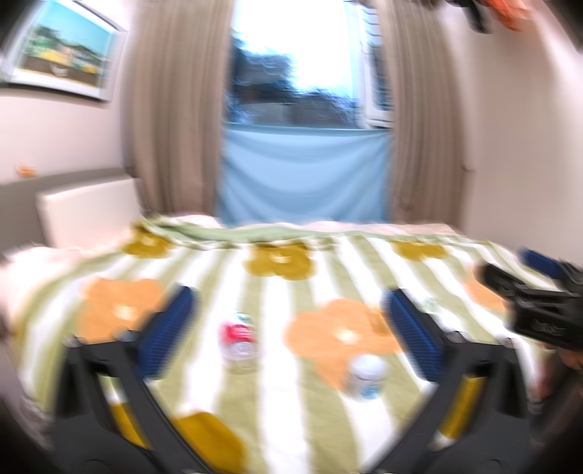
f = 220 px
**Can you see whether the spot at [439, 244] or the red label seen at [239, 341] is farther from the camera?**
the spot at [439, 244]

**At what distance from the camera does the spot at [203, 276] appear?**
~64.1 cm

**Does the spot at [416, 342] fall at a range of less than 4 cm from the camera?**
no

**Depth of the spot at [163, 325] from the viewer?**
~7.2 cm

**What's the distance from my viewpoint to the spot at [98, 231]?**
~68.7 cm

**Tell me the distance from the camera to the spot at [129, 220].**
~91.5 cm

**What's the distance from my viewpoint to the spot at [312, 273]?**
~70.9 cm

